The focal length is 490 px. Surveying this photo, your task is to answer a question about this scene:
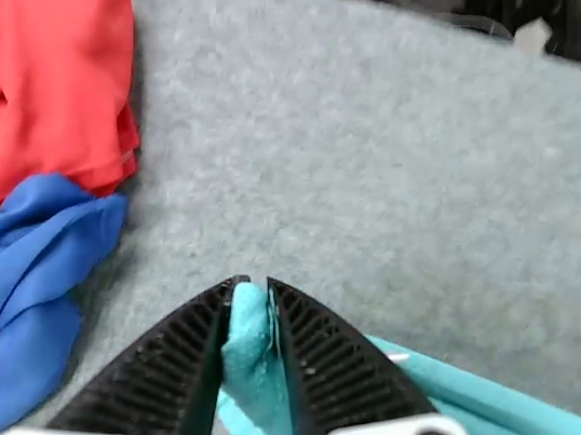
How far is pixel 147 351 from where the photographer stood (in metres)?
0.10

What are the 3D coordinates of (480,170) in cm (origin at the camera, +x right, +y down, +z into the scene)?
(17.1, -4.3, 45.1)

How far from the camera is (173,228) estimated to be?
389 millimetres

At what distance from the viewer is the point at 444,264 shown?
1.351ft

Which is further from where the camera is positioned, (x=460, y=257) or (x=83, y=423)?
(x=460, y=257)

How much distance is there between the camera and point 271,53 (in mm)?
464

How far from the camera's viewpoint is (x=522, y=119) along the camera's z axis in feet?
1.57

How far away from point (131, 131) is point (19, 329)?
172 mm

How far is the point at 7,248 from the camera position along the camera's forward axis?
29.2 cm

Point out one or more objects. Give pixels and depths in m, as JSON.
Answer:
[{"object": "crumpled blue shirt", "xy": [16, 281], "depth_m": 0.292}]

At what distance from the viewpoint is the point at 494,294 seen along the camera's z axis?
1.341ft

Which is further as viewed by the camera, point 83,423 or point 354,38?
point 354,38

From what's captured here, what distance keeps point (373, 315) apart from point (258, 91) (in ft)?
0.73

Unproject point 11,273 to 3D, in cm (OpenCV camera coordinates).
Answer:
(-16.8, 3.4, 29.1)

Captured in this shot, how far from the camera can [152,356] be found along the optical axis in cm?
10.0

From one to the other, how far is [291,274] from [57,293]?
0.17m

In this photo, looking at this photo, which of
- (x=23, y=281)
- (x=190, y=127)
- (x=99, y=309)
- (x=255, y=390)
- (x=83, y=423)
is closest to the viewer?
(x=83, y=423)

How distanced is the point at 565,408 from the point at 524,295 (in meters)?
0.09
